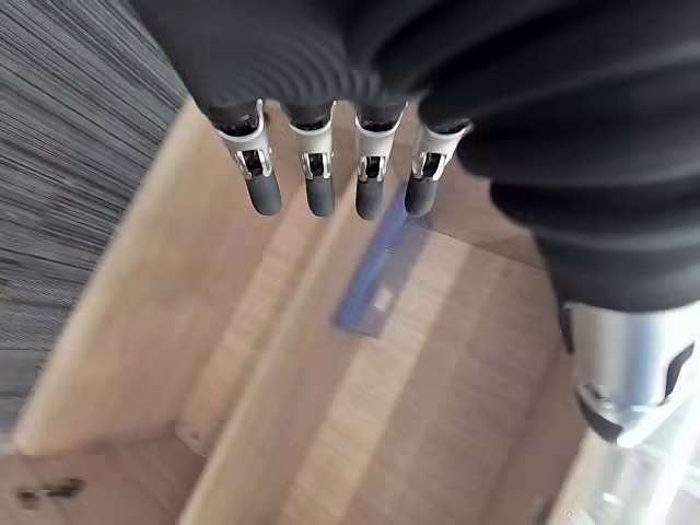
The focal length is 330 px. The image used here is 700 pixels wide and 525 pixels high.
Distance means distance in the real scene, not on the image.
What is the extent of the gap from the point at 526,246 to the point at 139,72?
0.790 metres

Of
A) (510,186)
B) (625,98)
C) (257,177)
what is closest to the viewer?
(625,98)

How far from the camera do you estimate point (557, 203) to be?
0.247ft

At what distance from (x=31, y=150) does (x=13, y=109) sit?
6.4cm

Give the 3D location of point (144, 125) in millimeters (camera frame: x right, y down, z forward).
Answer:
(-433, -297, 669)

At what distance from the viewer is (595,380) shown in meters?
0.141

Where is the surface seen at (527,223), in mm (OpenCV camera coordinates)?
(42, -12, 84)

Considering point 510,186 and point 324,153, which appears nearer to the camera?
point 510,186

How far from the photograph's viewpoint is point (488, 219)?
0.578 m

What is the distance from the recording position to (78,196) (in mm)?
623

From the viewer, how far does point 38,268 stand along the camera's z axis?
61.3 cm

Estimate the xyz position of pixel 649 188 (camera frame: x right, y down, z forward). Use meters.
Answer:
(0.056, -0.016, 0.064)

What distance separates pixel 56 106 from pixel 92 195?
0.520ft

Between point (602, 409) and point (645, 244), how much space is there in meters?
0.121

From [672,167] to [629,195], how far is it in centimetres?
1.3

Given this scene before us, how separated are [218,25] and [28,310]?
0.842 metres

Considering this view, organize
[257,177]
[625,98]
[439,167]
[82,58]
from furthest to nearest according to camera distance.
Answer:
[82,58]
[439,167]
[257,177]
[625,98]

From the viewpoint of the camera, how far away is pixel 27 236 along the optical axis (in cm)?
58.3

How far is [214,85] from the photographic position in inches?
2.29

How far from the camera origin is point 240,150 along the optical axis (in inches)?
4.86

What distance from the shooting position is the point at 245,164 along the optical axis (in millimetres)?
134

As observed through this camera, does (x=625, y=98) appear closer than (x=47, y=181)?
Yes
